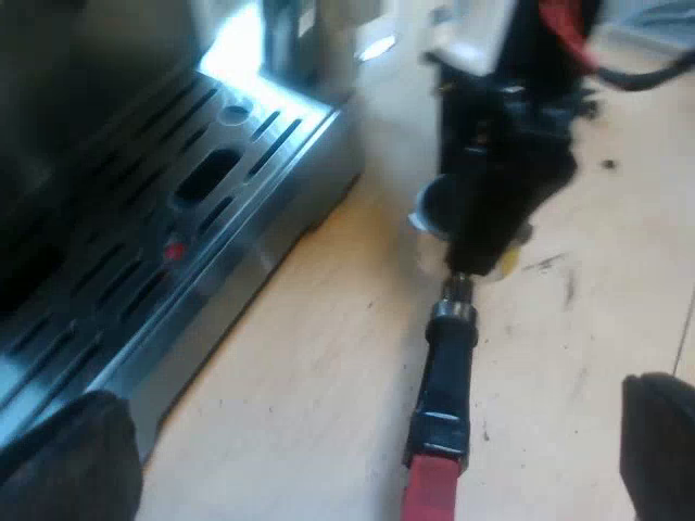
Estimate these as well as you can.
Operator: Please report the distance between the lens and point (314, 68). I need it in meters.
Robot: Roughly 0.48 m from the viewpoint.
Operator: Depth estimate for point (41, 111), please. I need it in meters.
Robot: 0.36 m, roughly.
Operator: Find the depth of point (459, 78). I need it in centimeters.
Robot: That's 28 cm.
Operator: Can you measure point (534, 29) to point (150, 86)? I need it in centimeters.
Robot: 27 cm or so.
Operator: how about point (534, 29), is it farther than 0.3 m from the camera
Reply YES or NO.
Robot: NO
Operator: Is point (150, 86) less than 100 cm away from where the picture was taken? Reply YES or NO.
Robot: YES
